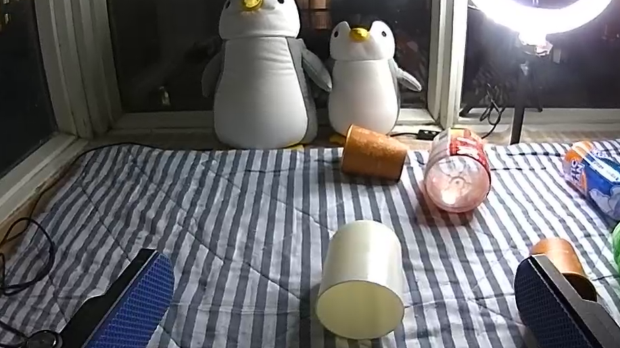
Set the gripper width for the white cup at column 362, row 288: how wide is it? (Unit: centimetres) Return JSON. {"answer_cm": 7.0}
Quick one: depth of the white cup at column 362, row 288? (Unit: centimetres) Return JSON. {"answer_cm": 31.4}
